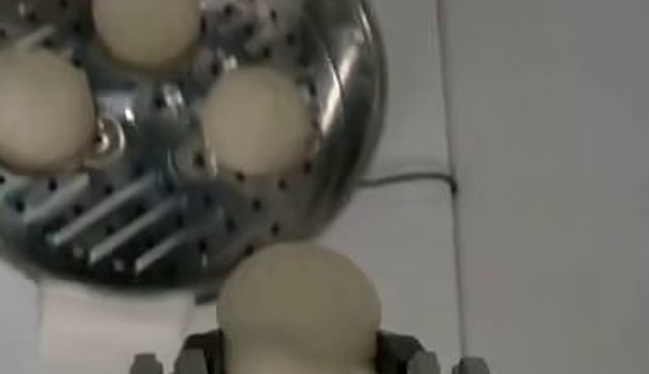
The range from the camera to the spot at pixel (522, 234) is forty-eight centimetres.
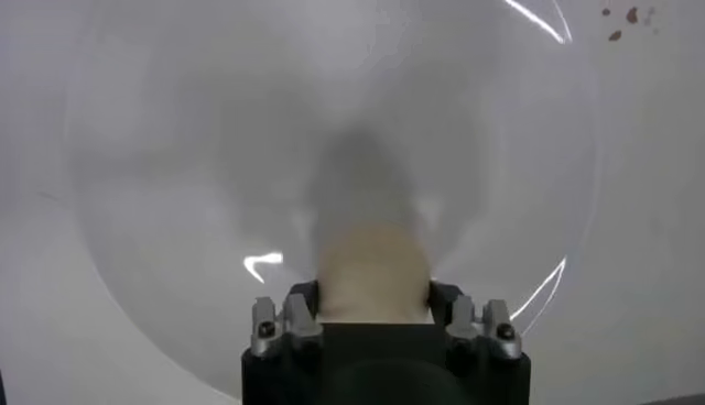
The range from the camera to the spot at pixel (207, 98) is twenty-two centimetres.
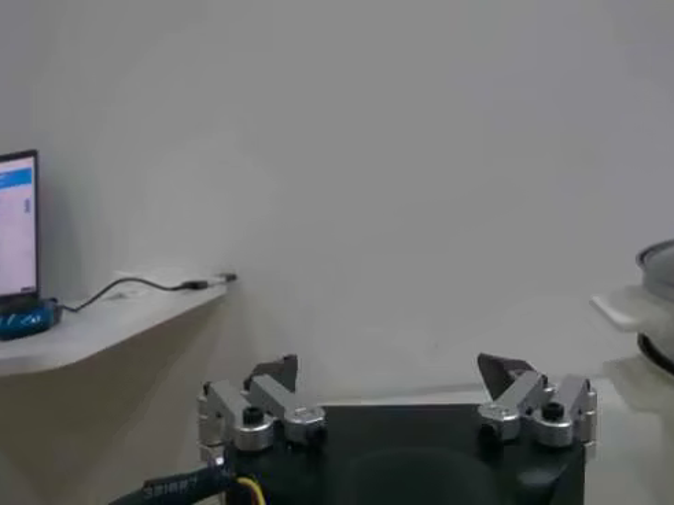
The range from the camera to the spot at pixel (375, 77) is sixty-six centimetres.
